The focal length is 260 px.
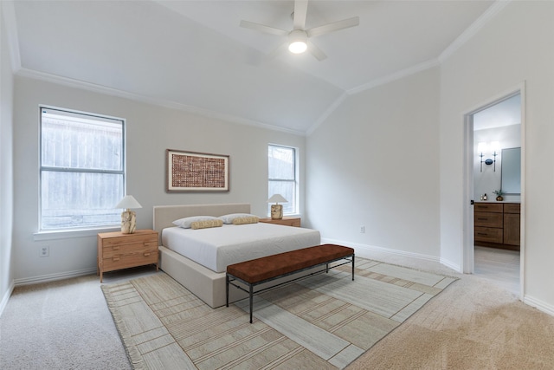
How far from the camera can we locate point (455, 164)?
3850 mm

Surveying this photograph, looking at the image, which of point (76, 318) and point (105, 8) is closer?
point (76, 318)

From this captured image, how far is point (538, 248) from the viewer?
2545 mm

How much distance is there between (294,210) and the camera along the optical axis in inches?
256

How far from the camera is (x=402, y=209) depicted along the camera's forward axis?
4.64 m

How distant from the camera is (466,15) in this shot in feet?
10.6

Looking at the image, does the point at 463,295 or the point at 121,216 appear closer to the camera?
the point at 463,295

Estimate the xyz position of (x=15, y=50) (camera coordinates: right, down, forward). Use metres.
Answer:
(-2.99, -1.53, 2.95)

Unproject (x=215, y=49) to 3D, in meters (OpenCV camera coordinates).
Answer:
(-0.91, -1.98, 3.79)

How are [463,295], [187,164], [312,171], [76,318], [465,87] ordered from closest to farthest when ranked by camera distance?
[76,318] < [463,295] < [465,87] < [187,164] < [312,171]

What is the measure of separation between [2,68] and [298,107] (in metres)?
4.45

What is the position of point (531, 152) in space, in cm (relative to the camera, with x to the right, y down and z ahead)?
(259, -33, 263)

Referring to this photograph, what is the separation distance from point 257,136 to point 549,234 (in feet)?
15.3

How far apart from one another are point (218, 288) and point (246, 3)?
3210 millimetres

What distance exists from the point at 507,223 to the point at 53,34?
7804mm

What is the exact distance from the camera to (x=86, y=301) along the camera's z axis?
2768 mm

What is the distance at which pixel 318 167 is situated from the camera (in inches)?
245

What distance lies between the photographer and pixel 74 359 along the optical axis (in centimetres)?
182

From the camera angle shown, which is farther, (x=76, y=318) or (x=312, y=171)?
(x=312, y=171)

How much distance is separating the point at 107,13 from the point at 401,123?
460cm

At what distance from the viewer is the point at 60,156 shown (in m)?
3.57

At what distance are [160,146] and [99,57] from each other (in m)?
1.46

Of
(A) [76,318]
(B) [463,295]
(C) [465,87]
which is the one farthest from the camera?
(C) [465,87]
